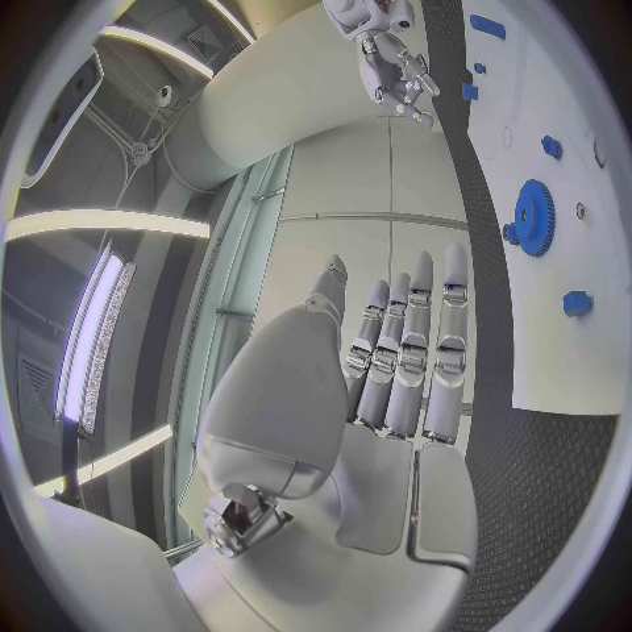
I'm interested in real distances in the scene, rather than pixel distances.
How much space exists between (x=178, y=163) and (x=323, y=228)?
1.61 m

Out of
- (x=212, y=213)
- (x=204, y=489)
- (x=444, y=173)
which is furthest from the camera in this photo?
(x=212, y=213)

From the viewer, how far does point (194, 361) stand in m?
1.67

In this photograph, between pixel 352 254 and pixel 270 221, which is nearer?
pixel 352 254

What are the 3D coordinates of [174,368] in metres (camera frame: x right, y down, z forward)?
(-1.405, 0.380, 1.368)

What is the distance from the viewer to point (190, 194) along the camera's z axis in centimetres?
150.8

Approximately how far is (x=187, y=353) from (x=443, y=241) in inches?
91.91

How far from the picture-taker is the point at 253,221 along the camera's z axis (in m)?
2.01

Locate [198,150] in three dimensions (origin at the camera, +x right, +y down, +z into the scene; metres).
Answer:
(-1.114, -1.235, 1.138)

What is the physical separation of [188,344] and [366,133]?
2306 millimetres

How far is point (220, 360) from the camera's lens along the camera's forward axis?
6.082 ft

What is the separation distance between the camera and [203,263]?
1533 millimetres

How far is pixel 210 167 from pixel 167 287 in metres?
1.05

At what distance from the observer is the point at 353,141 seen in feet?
3.83

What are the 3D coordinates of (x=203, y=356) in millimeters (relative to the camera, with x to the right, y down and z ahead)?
(-1335, 342, 1780)

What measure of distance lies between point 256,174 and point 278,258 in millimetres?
1502

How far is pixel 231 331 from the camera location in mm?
1849

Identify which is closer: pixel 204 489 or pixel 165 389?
pixel 204 489

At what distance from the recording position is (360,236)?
3.384 ft

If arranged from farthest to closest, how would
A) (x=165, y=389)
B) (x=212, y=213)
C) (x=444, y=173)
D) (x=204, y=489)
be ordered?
(x=212, y=213) > (x=165, y=389) > (x=444, y=173) > (x=204, y=489)

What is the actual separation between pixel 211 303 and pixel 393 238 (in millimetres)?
1865

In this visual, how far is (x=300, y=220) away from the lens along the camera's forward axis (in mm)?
1224

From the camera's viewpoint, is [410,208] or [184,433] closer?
[410,208]
